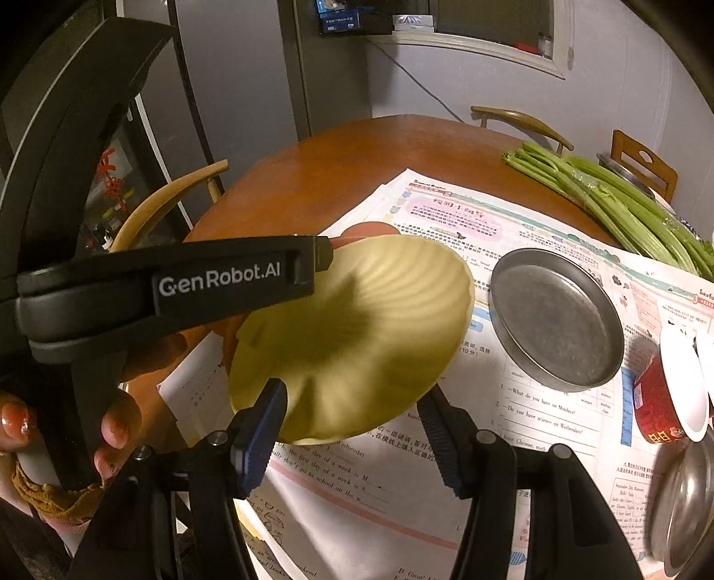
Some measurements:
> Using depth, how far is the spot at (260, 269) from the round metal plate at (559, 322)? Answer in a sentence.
The distance separating the spot at (260, 269) and the round metal plate at (559, 322) is roughly 23.1 centimeters.
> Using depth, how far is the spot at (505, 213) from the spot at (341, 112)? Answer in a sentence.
The distance separating the spot at (505, 213) and the spot at (341, 112) is roughly 96.3 centimeters.
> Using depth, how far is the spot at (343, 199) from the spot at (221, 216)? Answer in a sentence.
The distance separating the spot at (343, 199) and the spot at (221, 216) is roughly 15.7 centimeters.
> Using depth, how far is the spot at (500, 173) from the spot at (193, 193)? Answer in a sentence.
The distance separating the spot at (500, 173) and the spot at (193, 193) is roughly 147.8 centimeters.
